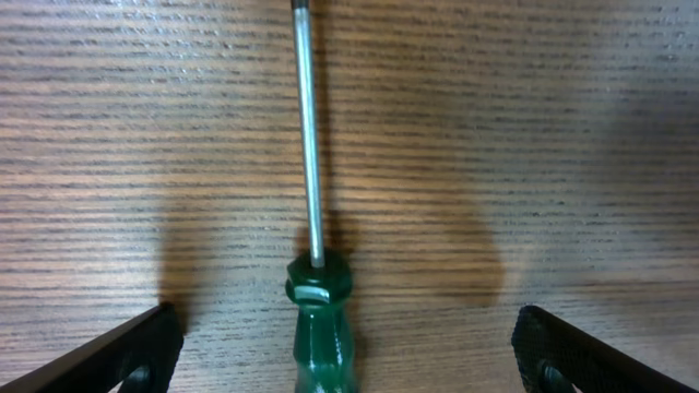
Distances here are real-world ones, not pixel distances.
* **Euclidean point x=30, y=268–point x=410, y=310:** 10.0 cm
* **point x=218, y=44 z distance from camera:** 6.8 cm
* **measured depth of point x=520, y=207:** 8.9 cm
* **point x=30, y=268 camera range:** 8.8 cm
* **point x=587, y=338 distance to camera:** 7.2 cm
